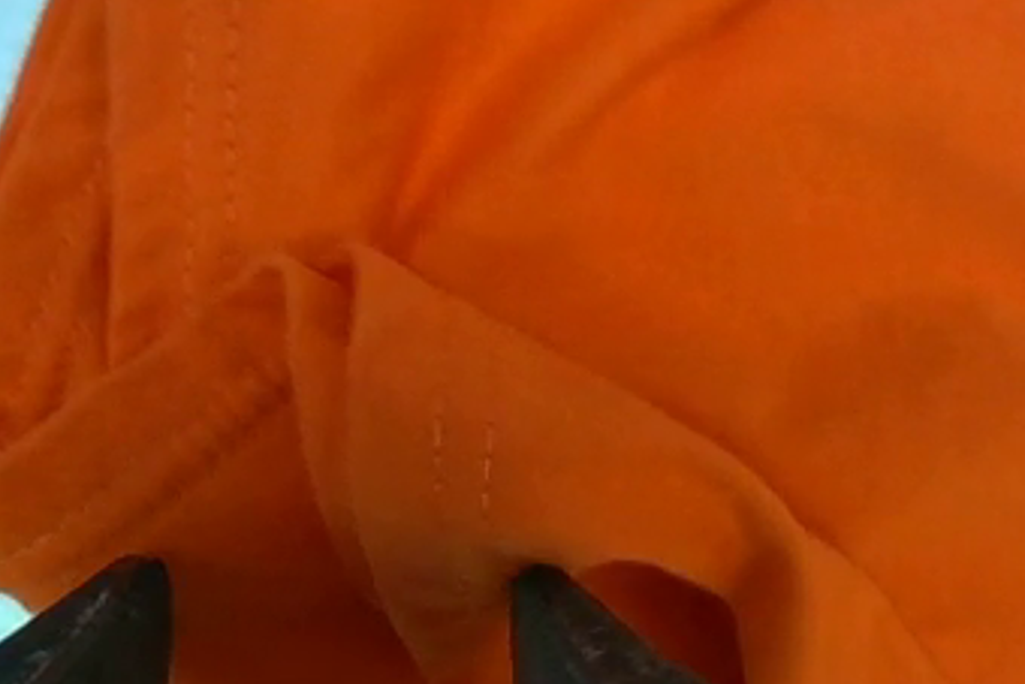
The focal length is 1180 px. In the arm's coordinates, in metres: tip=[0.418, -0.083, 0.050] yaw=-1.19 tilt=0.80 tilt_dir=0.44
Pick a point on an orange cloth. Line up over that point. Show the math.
Orange cloth: pixel (510, 173)
Going straight down, the gripper lands at: (342, 574)
Gap right in the image ≈ 0.023 m
Gap up in the image ≈ 0.055 m
Image right, in the arm's axes = (cos(yaw), sin(yaw)) = (cos(-1.19), sin(-1.19)) = (0.372, -0.928)
Image up, in the arm's axes = (-sin(yaw), cos(yaw)) = (0.928, 0.372)
Move = gap right × image right + gap up × image up = 0.023 × (0.372, -0.928) + 0.055 × (0.928, 0.372) = (0.060, -0.001) m
New position = tip + move = (0.418, -0.083) + (0.060, -0.001) = (0.478, -0.084) m
Distance to move = √(0.060² + (-0.001)²) = 0.060 m
Lined up before moving (within 0.02 m)? 0.060 ≥ 0.02, so no
